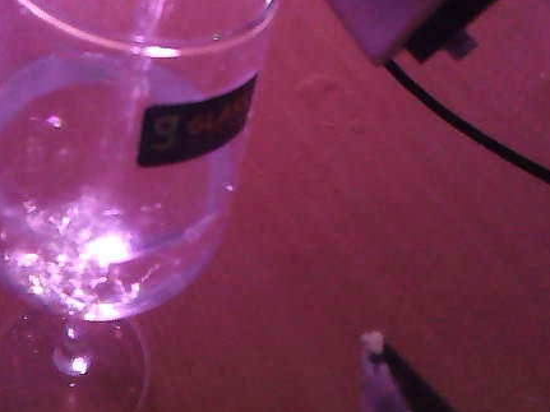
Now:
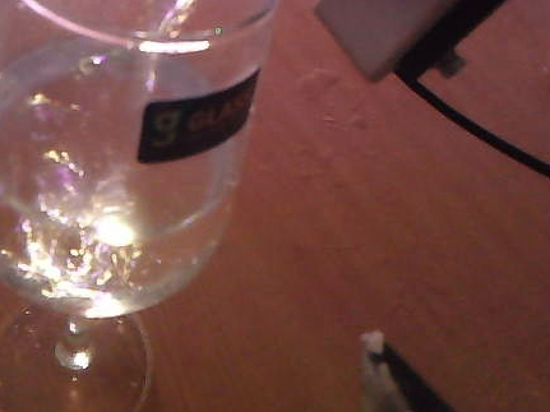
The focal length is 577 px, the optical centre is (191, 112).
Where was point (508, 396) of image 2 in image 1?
[505, 401]
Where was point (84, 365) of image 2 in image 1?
[82, 370]
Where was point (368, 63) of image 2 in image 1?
moved
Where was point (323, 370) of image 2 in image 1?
[321, 375]
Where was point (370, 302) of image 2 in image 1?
[368, 307]
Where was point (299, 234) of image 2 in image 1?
[297, 238]
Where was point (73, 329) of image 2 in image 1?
[71, 334]
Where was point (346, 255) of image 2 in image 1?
[344, 260]
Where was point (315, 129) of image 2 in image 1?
[313, 134]
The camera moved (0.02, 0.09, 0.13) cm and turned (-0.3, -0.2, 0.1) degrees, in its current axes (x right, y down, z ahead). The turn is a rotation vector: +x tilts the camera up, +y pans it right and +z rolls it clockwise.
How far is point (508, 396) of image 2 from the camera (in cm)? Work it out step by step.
In image 1: (505, 401)
Lens distortion: small
Without the rotation = (505, 401) rotated by (0.3, 0.2, -0.1) degrees = (507, 397)
Shift in x = 507 - 508 = -1 px, too small to triangulate
Depth by eye: about 29.5 cm
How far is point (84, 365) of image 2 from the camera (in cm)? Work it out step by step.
In image 1: (82, 370)
Lens distortion: small
Without the rotation = (82, 370) rotated by (0.3, 0.2, -0.1) degrees = (85, 366)
Shift in x = 85 - 84 = 1 px, too small to triangulate
Depth by eye: about 26.9 cm
